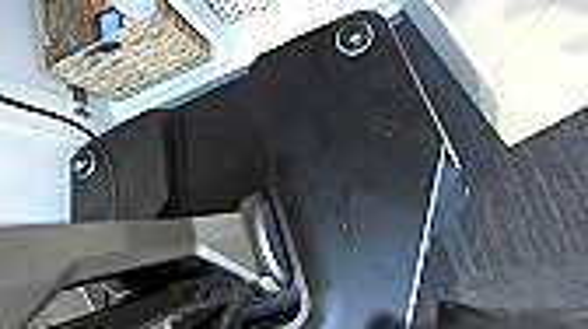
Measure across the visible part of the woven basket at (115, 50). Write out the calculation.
Physical span: about 36.3 cm
Endpoints: (47, 50), (208, 50)
Span in pixels = 208 - 47 = 161 px
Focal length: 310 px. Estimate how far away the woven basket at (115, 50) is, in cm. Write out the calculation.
Distance = focal length * physical span / span in pixels = 310 * 36.3 / 161 = 69.9 cm
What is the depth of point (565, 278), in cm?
55.7
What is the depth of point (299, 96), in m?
0.475
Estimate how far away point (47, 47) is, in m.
0.677
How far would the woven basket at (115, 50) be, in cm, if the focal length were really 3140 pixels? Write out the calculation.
Distance = focal length * physical span / span in pixels = 3140 * 36.3 / 161 = 708.0 cm
